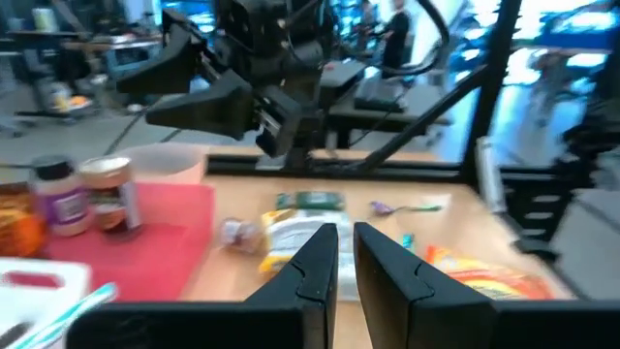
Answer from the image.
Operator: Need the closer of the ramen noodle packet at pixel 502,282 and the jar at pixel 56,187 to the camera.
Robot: The ramen noodle packet is in front.
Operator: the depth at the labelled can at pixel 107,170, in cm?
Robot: The labelled can at pixel 107,170 sits about 40.2 cm away.
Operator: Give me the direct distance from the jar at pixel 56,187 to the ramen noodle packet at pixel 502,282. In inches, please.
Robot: Around 22.5 in.
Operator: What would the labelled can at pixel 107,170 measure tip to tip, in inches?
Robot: Probably 4.3 in.
